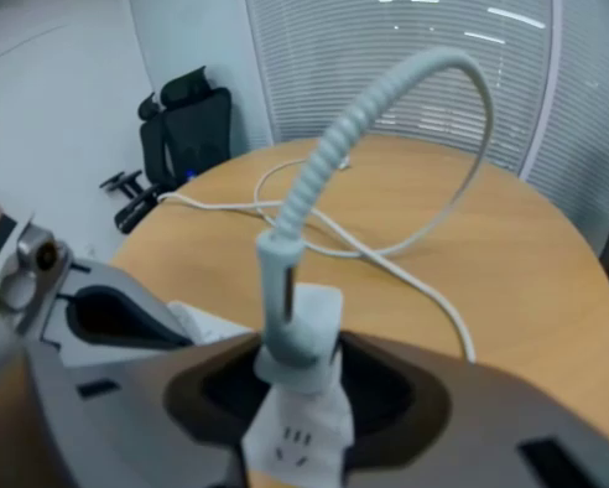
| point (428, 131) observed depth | 0.521 meters |
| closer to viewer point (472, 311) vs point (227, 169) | point (472, 311) |
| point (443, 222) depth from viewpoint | 0.234 meters |
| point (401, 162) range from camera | 0.400 meters |
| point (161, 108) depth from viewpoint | 0.982 meters |
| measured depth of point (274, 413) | 0.093 meters |
